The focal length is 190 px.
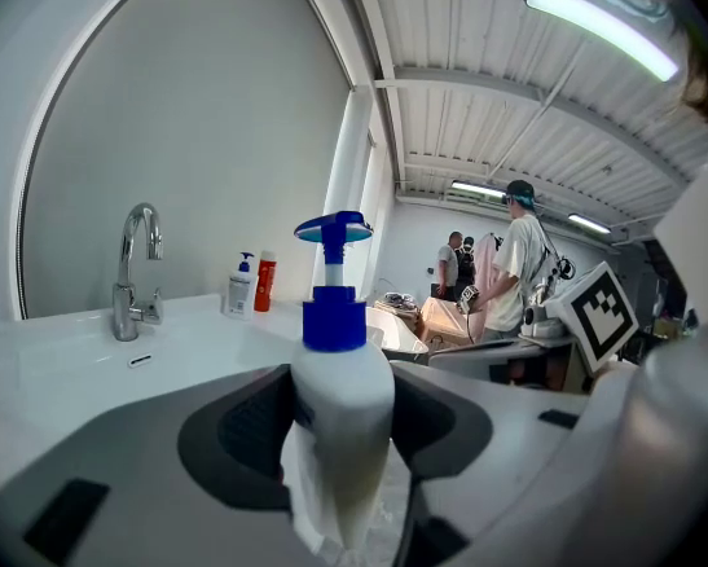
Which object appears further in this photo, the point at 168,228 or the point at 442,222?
the point at 442,222

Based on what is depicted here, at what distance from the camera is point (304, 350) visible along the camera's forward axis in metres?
0.10

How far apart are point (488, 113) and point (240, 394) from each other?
2.94 m

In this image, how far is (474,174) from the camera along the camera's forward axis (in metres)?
2.73

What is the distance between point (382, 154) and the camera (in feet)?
7.74

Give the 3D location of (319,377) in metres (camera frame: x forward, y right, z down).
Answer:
(0.088, -0.016, 0.045)

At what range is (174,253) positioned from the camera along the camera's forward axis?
0.46 m

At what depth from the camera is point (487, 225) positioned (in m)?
3.80

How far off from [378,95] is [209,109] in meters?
1.98

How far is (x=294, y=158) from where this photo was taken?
3.030ft

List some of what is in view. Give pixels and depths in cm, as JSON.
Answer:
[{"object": "bottle", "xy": [343, 383], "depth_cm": 8.4}]

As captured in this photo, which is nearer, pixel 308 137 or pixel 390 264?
pixel 308 137

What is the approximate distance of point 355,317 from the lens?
0.10m

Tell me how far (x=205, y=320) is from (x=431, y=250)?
4175 millimetres

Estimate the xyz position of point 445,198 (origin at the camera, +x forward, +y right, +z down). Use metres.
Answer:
(3.712, 1.957, -1.744)

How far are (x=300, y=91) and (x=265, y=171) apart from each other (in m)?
0.56

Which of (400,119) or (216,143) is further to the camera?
(400,119)

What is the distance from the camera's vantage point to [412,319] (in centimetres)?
219.1
